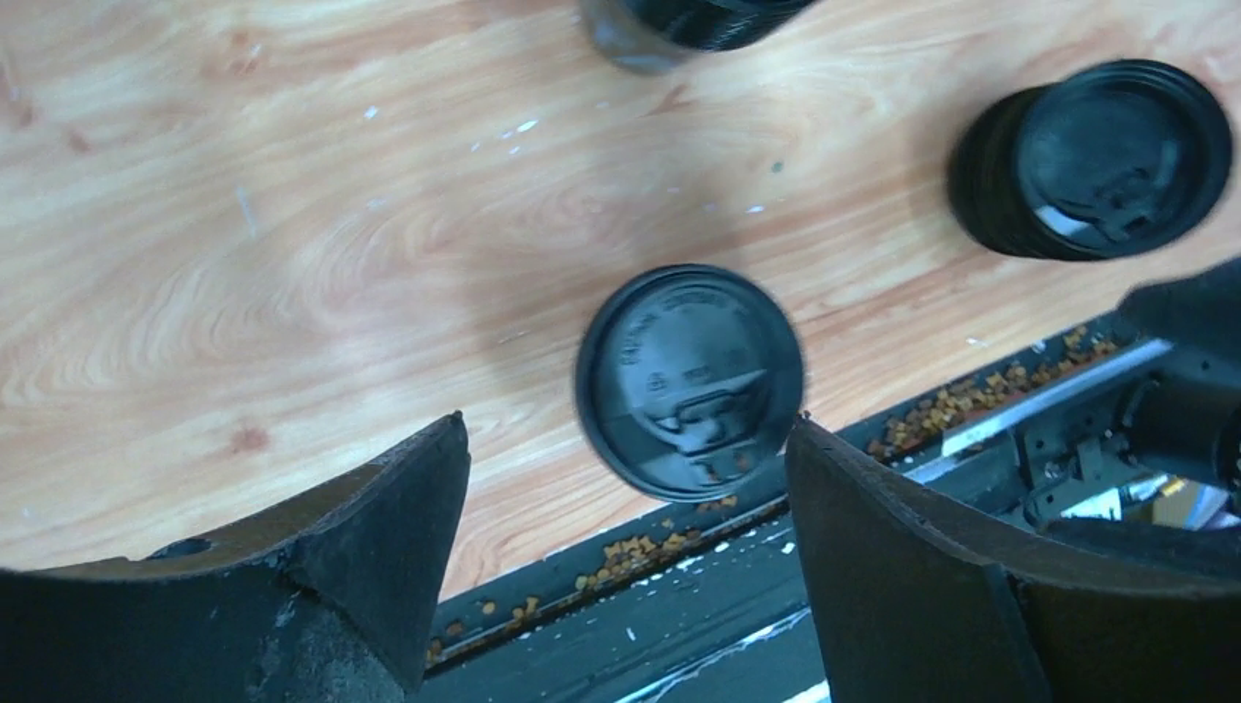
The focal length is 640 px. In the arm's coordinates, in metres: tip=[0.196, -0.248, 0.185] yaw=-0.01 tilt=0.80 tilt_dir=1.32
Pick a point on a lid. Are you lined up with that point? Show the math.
Lid: at (691, 377)
Spot straight below the gripper: (568, 374)
Offset right in the image ≈ 0.043 m
Offset up in the image ≈ 0.000 m
Image right, in the arm's axes = (cos(yaw), sin(yaw)) = (cos(-0.01), sin(-0.01)) = (1.000, -0.010)
Image up, in the arm's axes = (-sin(yaw), cos(yaw)) = (0.010, 1.000)
Move = offset right × image right + offset up × image up = 0.043 × (1.000, -0.010) + 0.000 × (0.010, 1.000) = (0.043, 0.000) m
Target = tip + move = (0.196, -0.248) + (0.043, 0.000) = (0.239, -0.248) m
Distance to move = √(0.043² + 0.000²) = 0.043 m
Lined up (within 0.02 m)? 0.043 ≥ 0.02, so no
